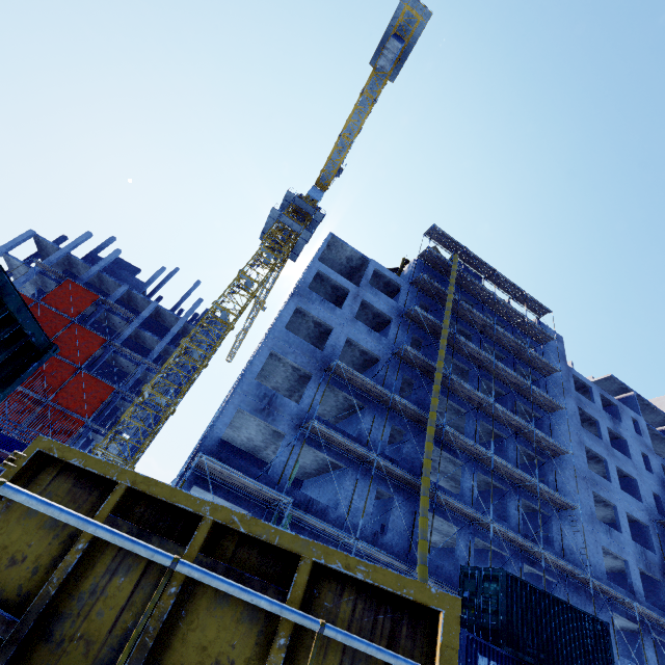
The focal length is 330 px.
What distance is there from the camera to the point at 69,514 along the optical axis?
111cm

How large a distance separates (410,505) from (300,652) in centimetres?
1928

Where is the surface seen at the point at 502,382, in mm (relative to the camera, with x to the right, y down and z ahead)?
(14290, 4239, 27969)

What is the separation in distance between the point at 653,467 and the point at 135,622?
46.7 meters

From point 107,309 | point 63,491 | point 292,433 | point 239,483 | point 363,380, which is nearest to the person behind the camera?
point 63,491

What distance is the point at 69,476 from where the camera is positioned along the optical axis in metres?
2.78

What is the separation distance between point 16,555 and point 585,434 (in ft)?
126

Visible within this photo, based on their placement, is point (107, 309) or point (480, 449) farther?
point (107, 309)

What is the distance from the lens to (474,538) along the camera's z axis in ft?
65.2

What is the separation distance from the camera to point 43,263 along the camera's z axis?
37125 millimetres

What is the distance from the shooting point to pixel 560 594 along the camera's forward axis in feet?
68.2

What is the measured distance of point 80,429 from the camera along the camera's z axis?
34906mm

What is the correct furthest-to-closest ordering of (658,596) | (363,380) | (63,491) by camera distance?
(658,596)
(363,380)
(63,491)

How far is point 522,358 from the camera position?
101 ft

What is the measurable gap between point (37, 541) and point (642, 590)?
37.2 metres

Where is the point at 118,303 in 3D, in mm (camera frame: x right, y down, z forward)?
(-28738, -3846, 44750)

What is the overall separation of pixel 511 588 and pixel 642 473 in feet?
94.0

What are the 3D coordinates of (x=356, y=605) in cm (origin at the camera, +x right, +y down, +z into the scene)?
(16, 178, 218)

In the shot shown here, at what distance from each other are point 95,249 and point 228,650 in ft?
187

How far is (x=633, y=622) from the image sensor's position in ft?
73.5

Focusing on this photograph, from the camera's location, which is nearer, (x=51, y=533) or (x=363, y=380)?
(x=51, y=533)

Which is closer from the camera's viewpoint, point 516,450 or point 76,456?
point 76,456

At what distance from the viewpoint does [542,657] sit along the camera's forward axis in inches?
505
